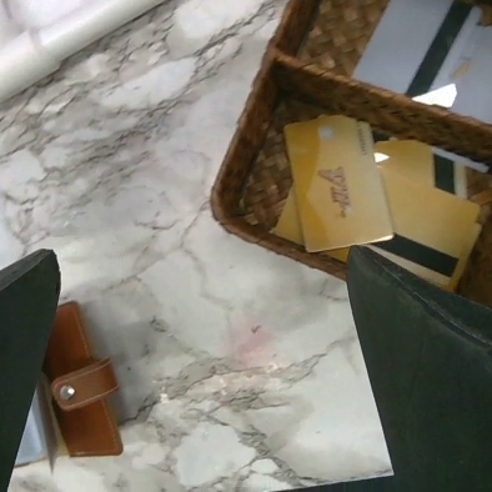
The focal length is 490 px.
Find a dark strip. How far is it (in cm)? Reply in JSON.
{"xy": [412, 251], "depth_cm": 30.4}
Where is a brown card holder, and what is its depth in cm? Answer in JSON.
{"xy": [83, 380], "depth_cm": 30.3}
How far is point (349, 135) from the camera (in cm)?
31.6
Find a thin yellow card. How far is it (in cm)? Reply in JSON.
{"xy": [340, 199], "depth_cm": 31.3}
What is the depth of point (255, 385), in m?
0.329
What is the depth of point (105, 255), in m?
0.356
